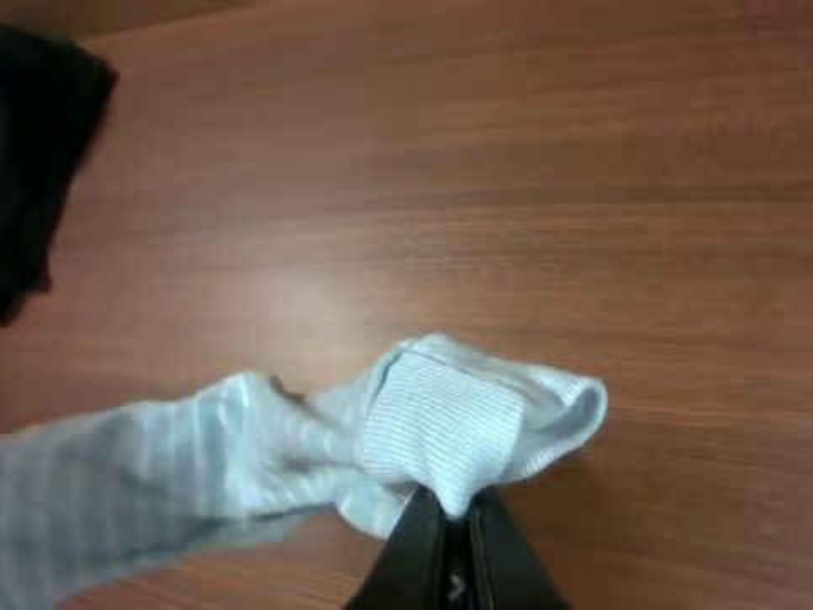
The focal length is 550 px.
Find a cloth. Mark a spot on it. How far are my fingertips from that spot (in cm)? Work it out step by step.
Where the fingertips would meet: at (466, 505), depth ~ 9.5 cm
Cloth: at (19, 85), depth ~ 53.8 cm
Forward = object depth - fingertip depth = 53.8 - 9.5 = 44.3 cm
Right of the fingertips ~ -44.3 cm
Down from the fingertips ~ -25.0 cm
Total distance = sqrt(forward**2 + right**2 + down**2) = sqrt(44.3**2 + (-44.3)**2 + (-25.0)**2) = 67.5 cm
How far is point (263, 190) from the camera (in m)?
0.491
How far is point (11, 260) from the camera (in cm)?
53.6
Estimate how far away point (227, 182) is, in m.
0.505
